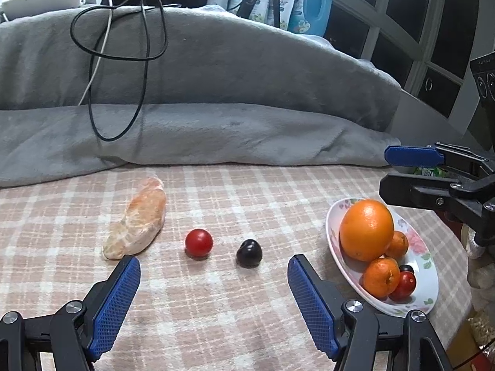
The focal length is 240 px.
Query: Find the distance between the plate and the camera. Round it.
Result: Approx. 9 inches
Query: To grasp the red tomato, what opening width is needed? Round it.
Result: Approx. 1 inch
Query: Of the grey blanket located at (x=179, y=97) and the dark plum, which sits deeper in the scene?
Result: The grey blanket
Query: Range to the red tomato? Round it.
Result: Approx. 8 inches
